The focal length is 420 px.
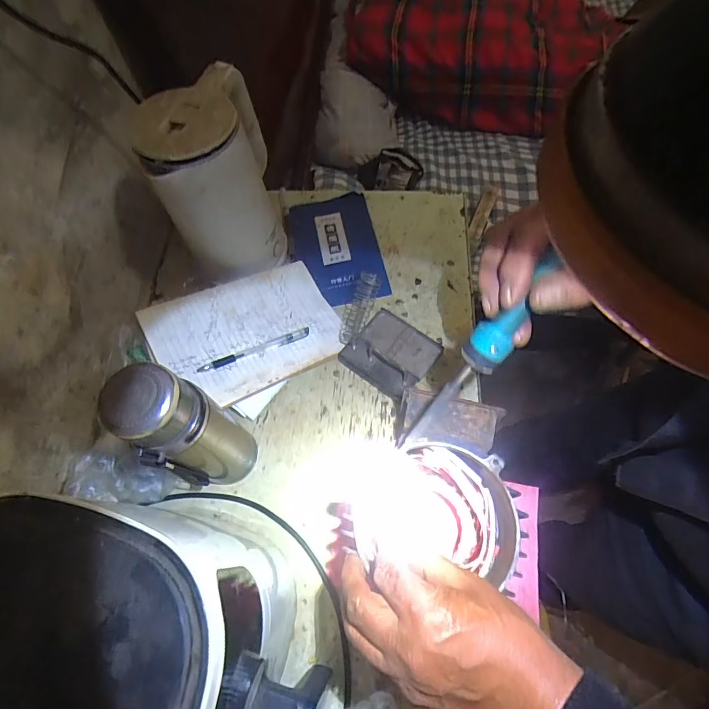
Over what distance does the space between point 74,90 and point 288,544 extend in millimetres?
581

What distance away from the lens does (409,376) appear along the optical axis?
54.8 centimetres

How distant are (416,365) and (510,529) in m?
0.260

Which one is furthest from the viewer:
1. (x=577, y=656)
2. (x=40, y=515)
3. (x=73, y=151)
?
(x=577, y=656)

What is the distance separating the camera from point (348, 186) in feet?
3.536

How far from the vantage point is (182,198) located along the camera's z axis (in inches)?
20.17

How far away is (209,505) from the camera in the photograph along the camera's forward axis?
0.521m

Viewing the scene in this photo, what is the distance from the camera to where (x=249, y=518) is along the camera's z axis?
1.677ft

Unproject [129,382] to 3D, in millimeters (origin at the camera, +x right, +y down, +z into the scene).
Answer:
(-180, 23, 334)

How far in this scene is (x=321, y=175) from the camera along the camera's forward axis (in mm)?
1075

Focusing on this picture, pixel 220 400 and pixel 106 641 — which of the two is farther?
pixel 220 400

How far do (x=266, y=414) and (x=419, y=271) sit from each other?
31.2 centimetres

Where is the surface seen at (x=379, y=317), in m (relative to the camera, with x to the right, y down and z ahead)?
(0.037, -0.054, 0.610)

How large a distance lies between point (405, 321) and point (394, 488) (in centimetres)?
23.3

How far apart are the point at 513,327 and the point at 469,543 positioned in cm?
27.5

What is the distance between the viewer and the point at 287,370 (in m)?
0.558

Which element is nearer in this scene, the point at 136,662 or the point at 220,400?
the point at 136,662

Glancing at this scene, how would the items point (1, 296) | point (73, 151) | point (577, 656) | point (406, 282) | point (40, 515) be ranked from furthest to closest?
1. point (577, 656)
2. point (406, 282)
3. point (73, 151)
4. point (1, 296)
5. point (40, 515)

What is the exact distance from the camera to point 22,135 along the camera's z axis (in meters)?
0.415

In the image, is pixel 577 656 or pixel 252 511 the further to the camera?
pixel 577 656

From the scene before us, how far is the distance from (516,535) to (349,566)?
0.147 metres

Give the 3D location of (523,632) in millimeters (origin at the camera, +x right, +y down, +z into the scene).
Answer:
(107, 177, 264)

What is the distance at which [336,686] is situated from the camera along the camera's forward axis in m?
0.439
